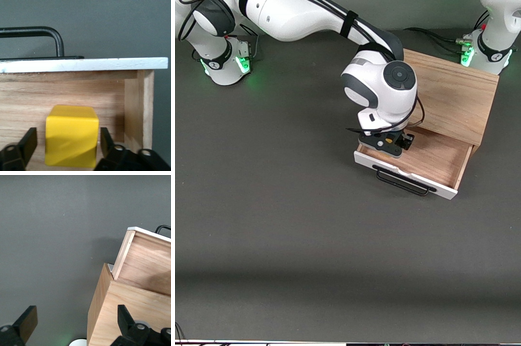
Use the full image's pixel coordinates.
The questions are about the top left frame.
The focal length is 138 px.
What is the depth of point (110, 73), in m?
0.153
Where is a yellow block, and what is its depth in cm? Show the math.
Location: (71, 135)
Edge pixels: (45, 134), (97, 137)
Size in the image = √((97 - 45)² + (137 - 134)²) = 52 px
True size ≈ 4.9 cm
Distance from the camera = focal length · true size / size in the image = 138 · 4.9 / 52 = 13.0 cm
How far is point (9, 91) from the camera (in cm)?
16.9
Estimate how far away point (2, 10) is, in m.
0.264
